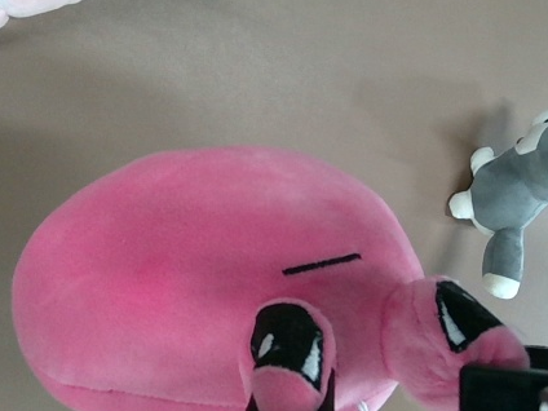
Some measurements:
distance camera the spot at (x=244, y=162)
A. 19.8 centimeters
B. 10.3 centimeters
A. 19.8 centimeters
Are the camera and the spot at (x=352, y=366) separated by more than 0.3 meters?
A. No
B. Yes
A. No
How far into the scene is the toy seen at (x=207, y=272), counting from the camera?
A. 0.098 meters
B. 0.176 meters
B. 0.176 meters
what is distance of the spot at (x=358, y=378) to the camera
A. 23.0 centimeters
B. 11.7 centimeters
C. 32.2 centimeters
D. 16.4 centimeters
D. 16.4 centimeters
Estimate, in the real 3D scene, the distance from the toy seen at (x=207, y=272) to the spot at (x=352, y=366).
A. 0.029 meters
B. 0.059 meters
B. 0.059 meters
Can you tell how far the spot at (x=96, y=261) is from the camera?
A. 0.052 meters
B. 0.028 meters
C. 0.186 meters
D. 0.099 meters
C. 0.186 meters
